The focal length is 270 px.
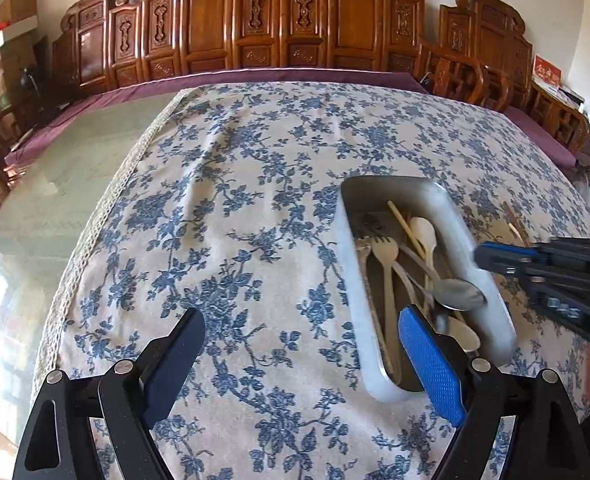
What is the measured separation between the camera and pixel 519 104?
108.3 cm

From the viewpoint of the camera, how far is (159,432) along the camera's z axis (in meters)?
0.156

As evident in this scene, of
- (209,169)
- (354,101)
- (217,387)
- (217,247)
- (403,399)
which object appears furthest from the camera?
(354,101)

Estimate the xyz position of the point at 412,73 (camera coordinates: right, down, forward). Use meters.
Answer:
(0.579, -0.828, 1.087)

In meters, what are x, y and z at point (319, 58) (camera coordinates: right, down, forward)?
(0.107, -0.851, 1.077)

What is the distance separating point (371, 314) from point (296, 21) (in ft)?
4.328

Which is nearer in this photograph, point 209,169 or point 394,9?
point 209,169

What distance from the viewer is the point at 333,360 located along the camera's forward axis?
20.4cm

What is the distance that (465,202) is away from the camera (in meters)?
0.332

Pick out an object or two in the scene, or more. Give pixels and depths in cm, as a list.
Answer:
- tray (459, 218): 23.7 cm
- spoon (457, 294): 20.4 cm

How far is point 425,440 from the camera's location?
0.507ft

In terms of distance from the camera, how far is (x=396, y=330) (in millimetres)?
206

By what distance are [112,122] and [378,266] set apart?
0.652 m

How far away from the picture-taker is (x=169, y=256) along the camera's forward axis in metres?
0.265

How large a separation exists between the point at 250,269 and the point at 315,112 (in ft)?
1.205

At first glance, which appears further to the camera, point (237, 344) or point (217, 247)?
point (217, 247)

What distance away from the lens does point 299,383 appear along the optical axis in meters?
0.191

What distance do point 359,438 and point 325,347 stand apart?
8.2 cm
